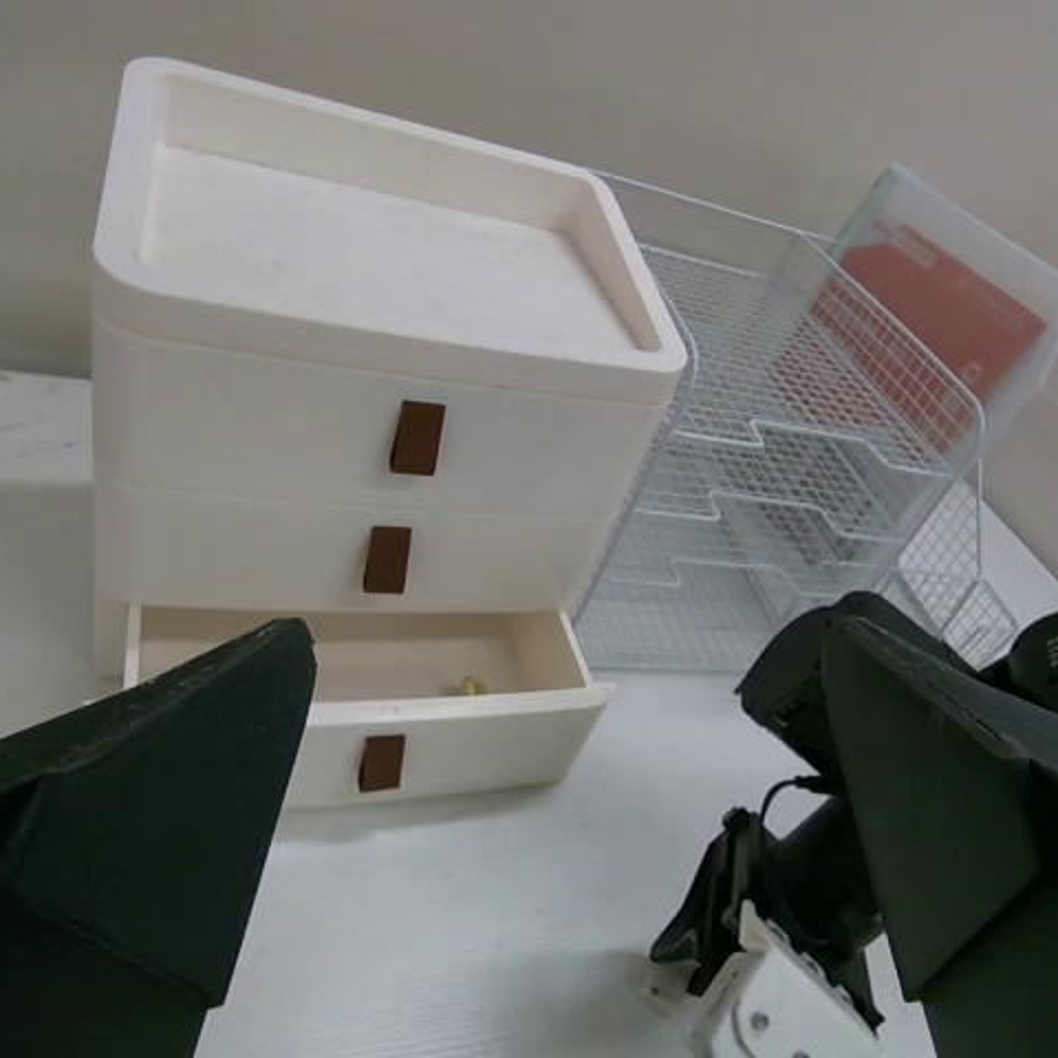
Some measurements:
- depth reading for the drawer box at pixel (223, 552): 16.5 inches.
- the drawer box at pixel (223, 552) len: 10.1 inches.
